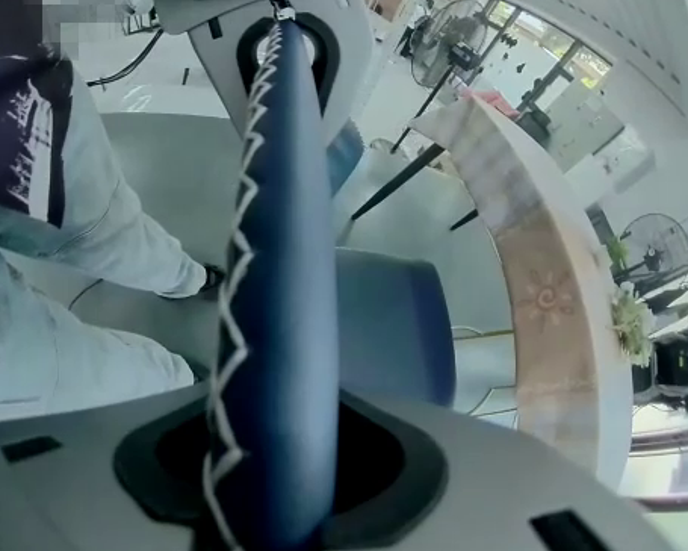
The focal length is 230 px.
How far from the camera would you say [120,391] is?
0.261 meters

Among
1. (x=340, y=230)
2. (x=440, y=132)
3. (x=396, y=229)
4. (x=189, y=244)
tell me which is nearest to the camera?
(x=440, y=132)

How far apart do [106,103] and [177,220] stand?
1.585 meters

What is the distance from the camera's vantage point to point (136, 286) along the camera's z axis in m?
0.431

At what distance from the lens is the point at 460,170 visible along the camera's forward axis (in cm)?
60.2

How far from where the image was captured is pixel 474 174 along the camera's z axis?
562 mm

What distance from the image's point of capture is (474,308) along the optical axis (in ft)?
4.741

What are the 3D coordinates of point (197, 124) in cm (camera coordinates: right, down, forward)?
(-79.9, -89.0, 97.4)

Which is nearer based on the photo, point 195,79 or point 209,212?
point 209,212

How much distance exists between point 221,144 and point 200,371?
1.137m

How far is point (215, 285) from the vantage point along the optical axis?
71.1 centimetres

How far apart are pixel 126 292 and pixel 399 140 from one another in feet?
7.628

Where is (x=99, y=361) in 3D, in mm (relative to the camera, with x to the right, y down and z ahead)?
(-373, 143, 212)

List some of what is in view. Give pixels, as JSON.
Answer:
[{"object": "backrest", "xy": [283, 267]}]

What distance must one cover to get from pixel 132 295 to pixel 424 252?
4.903ft

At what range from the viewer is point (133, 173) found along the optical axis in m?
0.732

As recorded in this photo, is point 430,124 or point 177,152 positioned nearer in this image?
point 430,124

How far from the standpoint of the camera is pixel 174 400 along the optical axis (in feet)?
0.195
